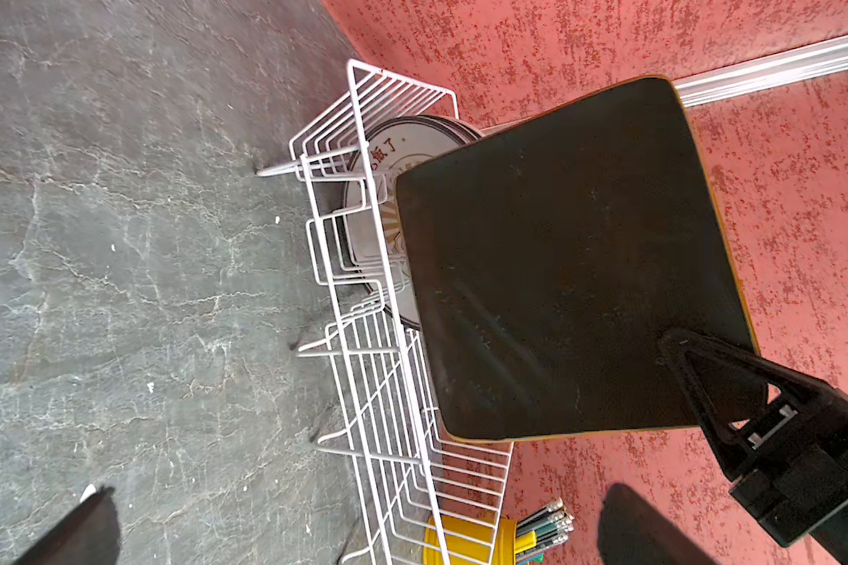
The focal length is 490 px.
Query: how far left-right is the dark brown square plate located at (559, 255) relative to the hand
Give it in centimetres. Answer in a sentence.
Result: The lateral offset of the dark brown square plate located at (559, 255) from the gripper fingertips is 14.6 centimetres right.
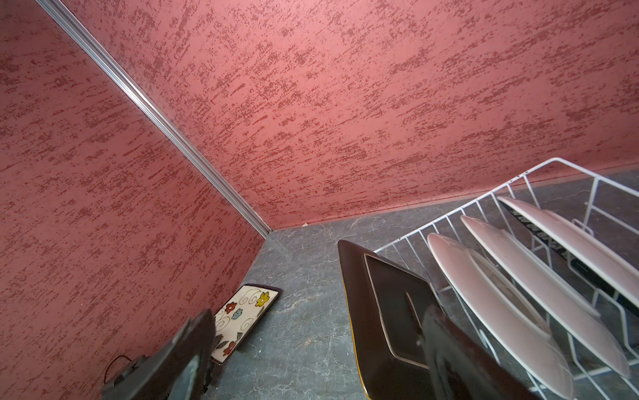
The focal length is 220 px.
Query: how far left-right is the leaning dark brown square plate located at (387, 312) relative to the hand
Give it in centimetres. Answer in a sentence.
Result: The lateral offset of the leaning dark brown square plate located at (387, 312) from the gripper fingertips is 8.9 centimetres right.
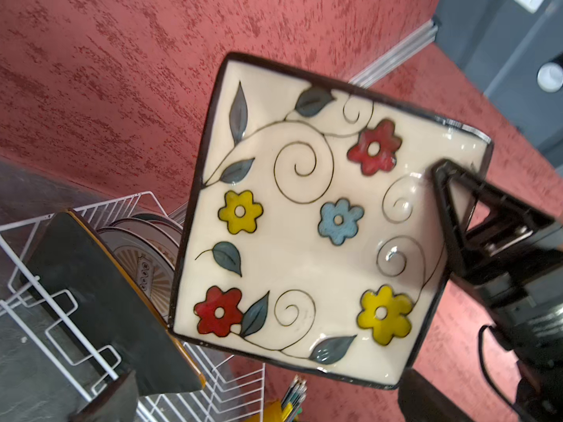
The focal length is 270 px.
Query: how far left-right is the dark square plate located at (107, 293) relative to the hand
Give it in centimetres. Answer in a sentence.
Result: The lateral offset of the dark square plate located at (107, 293) from the gripper fingertips is 14.7 centimetres left.
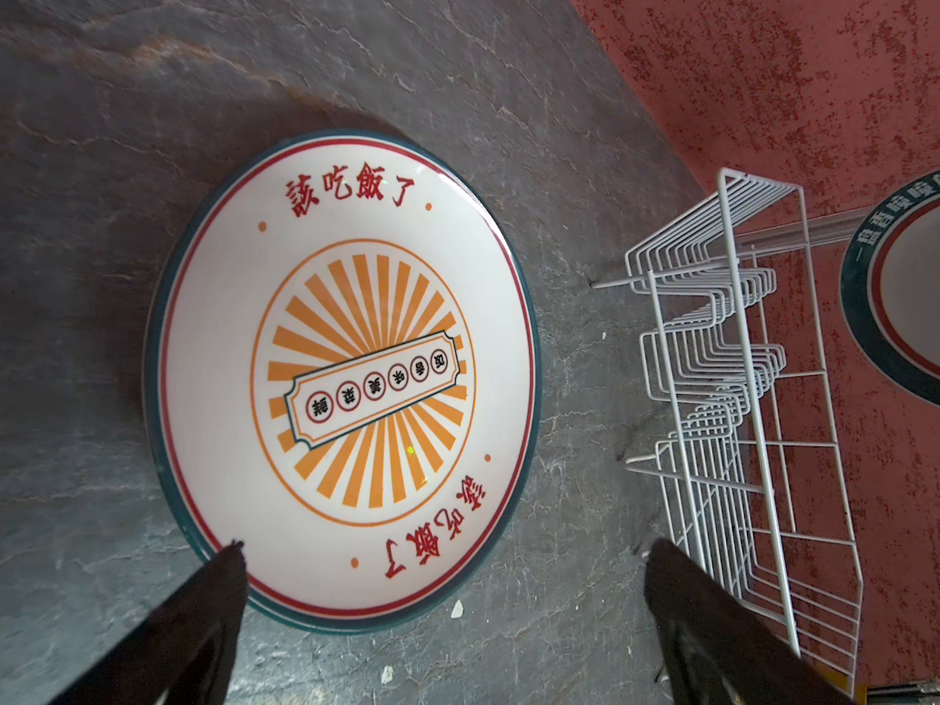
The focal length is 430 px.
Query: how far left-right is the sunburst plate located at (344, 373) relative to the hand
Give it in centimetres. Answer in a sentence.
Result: The lateral offset of the sunburst plate located at (344, 373) from the gripper fingertips is 4.5 centimetres left.
